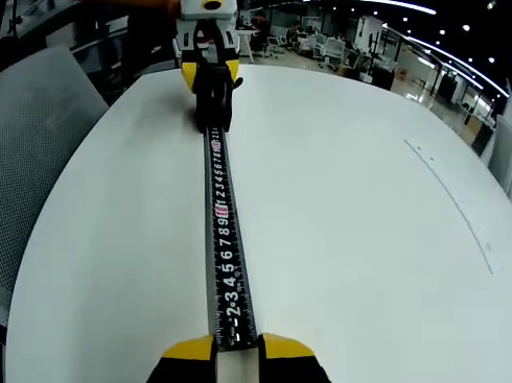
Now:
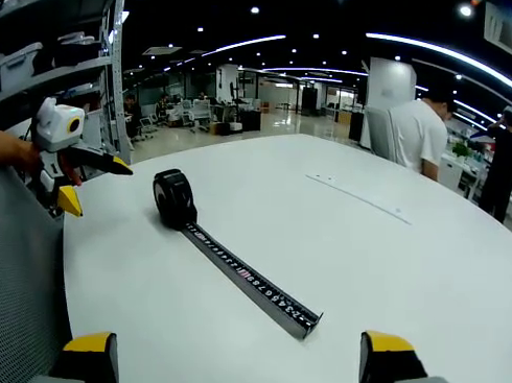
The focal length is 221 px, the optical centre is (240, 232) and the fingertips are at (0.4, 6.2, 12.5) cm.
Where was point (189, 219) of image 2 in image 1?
[220, 123]
